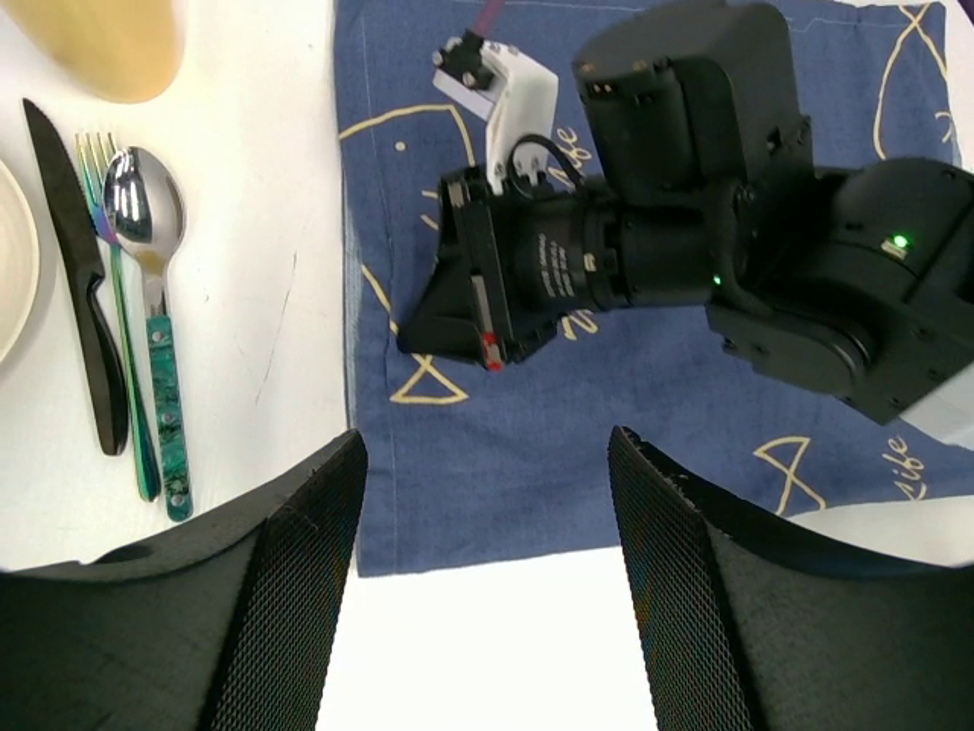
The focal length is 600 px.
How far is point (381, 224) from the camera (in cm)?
38.6
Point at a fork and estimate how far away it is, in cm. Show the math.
Location: (96, 148)
Endpoints: (94, 136), (143, 498)
Apparent size = √((143 − 94)² + (498 − 136)²) = 365 px
True size ≈ 21.8 cm
Depth = focal length × true size / apparent size = 600 × 21.8 / 365 = 35.8 cm
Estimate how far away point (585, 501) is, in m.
0.375
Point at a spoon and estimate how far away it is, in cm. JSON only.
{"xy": [143, 201], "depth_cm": 33.3}
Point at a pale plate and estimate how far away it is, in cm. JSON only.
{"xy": [19, 232], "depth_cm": 33.3}
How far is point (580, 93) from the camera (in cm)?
21.4
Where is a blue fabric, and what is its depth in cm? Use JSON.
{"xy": [489, 471], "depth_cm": 36.8}
